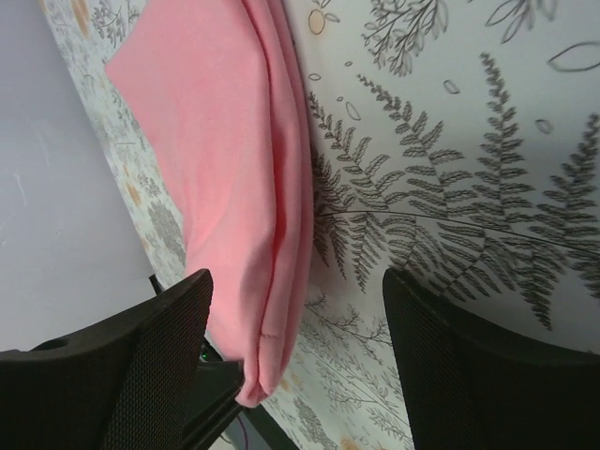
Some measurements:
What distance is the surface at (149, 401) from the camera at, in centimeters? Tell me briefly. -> Maybe 8.8 cm.
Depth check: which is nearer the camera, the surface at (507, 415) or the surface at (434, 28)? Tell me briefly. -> The surface at (507, 415) is the nearer one.
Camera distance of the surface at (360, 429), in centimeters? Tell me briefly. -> That's 24.7 cm.
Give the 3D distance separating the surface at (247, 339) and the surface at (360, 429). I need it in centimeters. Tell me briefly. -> They're about 13.5 cm apart.
